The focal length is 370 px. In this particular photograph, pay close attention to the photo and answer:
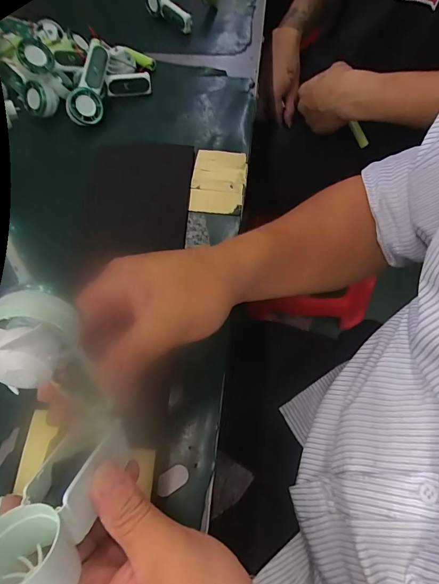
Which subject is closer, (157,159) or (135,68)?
(157,159)

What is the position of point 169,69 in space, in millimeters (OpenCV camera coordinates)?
(-69, -307, 515)

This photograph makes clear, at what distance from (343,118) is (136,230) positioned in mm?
318

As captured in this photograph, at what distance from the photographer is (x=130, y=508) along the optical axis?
186 mm

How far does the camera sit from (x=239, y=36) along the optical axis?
542 millimetres

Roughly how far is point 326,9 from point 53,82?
454 millimetres

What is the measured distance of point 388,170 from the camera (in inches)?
12.89

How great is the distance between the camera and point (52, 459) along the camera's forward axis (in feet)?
0.65

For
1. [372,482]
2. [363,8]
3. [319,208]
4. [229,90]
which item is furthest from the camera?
[363,8]

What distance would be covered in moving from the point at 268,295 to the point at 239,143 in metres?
0.22

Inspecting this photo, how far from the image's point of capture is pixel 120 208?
0.45m

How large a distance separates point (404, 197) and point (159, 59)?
411 mm

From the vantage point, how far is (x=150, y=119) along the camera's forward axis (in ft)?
1.56

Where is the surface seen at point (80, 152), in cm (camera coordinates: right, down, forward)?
(-15.9, -16.0, 42.8)

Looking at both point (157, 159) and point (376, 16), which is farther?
point (376, 16)

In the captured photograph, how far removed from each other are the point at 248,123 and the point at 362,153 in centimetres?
23.9

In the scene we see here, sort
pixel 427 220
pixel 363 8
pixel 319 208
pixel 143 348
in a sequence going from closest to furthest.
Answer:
pixel 143 348
pixel 427 220
pixel 319 208
pixel 363 8

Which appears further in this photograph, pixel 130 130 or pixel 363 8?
pixel 363 8

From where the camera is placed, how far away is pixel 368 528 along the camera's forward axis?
9.53 inches

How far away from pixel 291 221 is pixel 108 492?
0.23 meters

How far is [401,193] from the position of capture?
309mm

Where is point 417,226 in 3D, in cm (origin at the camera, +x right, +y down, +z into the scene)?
(15.9, -5.3, 29.8)

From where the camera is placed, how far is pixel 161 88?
49.8 cm
